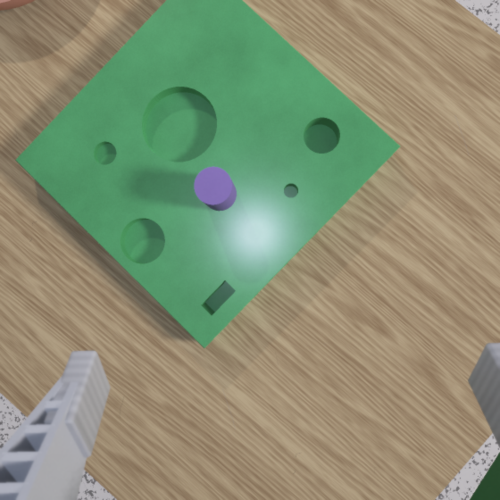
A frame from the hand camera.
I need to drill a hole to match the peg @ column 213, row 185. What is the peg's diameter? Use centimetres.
2.4 cm

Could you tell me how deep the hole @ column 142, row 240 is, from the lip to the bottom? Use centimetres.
0.9 cm

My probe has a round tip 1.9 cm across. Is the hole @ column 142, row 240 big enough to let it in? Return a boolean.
true

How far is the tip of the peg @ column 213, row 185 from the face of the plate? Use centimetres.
3.3 cm

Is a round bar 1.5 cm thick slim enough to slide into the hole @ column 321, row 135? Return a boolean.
true

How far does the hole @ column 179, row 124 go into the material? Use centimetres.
1.0 cm

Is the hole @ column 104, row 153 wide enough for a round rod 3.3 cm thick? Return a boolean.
false

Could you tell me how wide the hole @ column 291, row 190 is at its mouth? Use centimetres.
1.0 cm

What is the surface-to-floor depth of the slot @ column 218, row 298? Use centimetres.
1.9 cm

